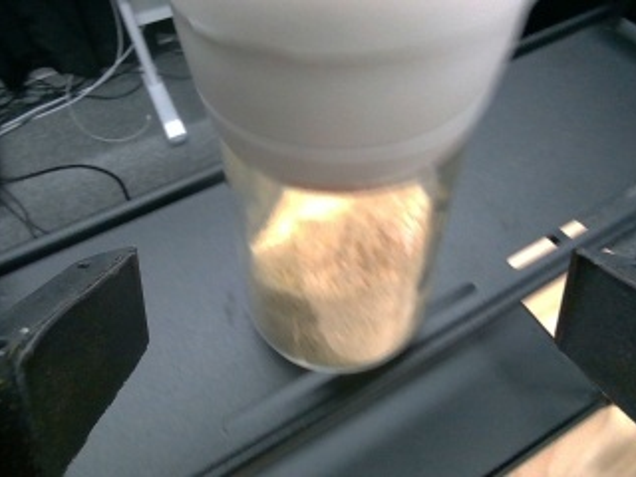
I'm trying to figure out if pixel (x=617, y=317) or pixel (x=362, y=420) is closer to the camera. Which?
Pixel (x=617, y=317)
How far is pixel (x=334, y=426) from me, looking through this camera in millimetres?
423 mm
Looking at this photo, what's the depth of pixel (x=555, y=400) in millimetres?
432 mm
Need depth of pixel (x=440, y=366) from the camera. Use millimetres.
453 mm
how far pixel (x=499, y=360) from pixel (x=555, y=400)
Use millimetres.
61 mm
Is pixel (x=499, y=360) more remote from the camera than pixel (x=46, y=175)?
Nope
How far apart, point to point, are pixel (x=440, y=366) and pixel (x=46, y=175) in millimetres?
1858 mm
